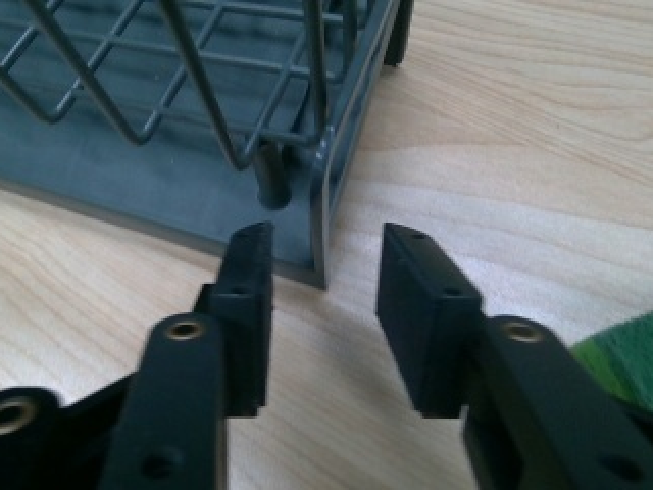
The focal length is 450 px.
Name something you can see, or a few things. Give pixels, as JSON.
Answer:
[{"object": "rack", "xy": [113, 131]}]

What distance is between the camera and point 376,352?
0.127m

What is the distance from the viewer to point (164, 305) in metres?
0.135

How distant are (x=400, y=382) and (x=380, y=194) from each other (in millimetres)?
59

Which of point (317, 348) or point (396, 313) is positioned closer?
point (396, 313)

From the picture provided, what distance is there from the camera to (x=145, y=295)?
137 mm

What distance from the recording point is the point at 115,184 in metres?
0.126

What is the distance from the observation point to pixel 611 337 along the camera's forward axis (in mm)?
94

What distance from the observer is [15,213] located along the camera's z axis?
15.1 cm

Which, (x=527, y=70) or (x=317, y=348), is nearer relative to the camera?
(x=317, y=348)

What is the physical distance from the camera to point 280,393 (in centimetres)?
12.4

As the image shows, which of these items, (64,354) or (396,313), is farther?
(64,354)

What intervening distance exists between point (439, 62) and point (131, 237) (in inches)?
5.07

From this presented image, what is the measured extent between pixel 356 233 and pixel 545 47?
10.3cm

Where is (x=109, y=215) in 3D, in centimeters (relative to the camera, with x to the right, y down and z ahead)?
(-7.0, -1.0, 13.7)

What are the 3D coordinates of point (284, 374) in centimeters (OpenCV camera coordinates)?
(-1.2, 3.7, 12.6)

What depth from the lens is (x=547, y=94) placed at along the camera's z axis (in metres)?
0.160

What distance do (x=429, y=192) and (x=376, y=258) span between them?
0.029m
